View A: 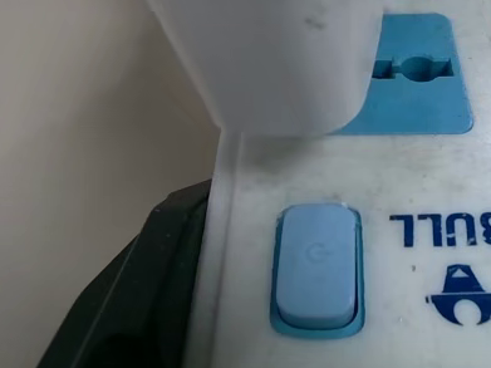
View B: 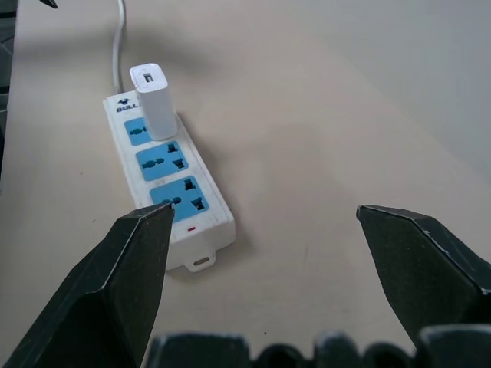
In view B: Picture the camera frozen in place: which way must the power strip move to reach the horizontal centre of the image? Right.
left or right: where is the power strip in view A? Right.
